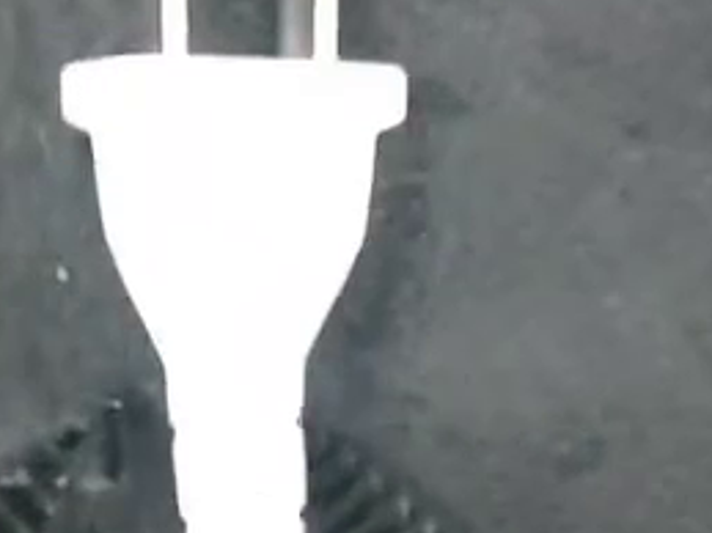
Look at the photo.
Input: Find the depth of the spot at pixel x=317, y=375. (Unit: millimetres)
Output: 117 mm
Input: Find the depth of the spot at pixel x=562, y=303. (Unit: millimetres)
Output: 115 mm
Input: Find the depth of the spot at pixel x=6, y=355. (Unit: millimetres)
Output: 116 mm
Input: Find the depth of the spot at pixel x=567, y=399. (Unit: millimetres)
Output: 120 mm
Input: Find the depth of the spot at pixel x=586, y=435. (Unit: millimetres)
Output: 122 mm
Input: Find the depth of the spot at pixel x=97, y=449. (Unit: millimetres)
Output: 113 mm
